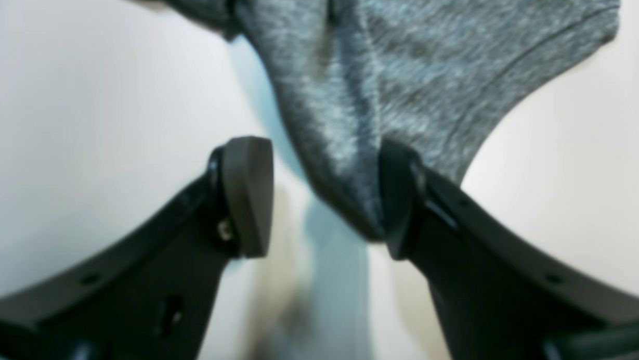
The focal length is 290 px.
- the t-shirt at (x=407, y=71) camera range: 14 centimetres
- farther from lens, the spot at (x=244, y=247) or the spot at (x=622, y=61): The spot at (x=622, y=61)
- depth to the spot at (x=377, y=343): 12 centimetres
